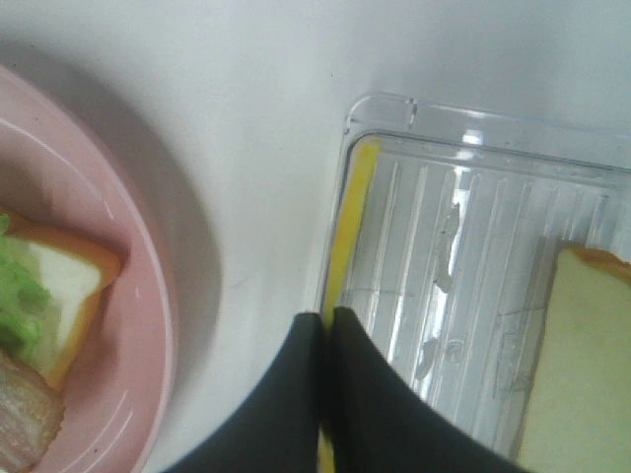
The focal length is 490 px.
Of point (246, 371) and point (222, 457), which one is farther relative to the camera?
point (246, 371)

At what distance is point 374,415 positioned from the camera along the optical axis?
2.92 inches

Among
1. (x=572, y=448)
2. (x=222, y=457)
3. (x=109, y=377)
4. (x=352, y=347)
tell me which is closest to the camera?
(x=222, y=457)

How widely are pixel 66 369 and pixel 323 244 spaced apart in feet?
0.36

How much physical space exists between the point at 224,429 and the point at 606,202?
0.20 meters

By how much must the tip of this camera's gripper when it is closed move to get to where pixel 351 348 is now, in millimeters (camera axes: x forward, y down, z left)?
(-24, -6, -7)

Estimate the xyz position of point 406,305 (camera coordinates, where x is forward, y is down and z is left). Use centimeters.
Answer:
(21.4, 3.8, -4.0)

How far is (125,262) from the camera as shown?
0.649ft

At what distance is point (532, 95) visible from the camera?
201 mm

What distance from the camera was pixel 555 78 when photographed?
0.20 m

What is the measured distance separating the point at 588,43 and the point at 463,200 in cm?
7.8

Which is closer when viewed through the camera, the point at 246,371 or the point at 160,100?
the point at 160,100

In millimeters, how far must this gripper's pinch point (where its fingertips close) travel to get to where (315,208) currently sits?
92

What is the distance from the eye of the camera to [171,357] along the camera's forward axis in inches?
7.06

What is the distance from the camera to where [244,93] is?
196 millimetres

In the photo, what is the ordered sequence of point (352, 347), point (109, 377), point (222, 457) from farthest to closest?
point (109, 377) → point (352, 347) → point (222, 457)

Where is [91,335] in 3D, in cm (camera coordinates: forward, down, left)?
(20.5, 4.8, 9.2)

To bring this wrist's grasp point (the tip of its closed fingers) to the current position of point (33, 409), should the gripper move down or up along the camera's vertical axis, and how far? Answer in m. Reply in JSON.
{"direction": "down", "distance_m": 0.036}

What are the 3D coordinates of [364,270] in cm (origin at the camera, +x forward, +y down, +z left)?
(21.0, 2.2, -2.1)

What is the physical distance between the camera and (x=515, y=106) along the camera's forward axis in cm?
20.2

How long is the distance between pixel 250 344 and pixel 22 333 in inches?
3.40

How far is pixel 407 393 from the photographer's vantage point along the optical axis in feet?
0.27

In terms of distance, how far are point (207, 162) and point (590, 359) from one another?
0.16 meters

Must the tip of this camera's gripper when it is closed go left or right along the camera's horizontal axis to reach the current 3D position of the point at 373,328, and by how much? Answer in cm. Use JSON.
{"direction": "right", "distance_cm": 2.5}

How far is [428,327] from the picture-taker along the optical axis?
21.6cm

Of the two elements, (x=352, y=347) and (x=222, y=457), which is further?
(x=352, y=347)

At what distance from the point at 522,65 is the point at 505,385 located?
138mm
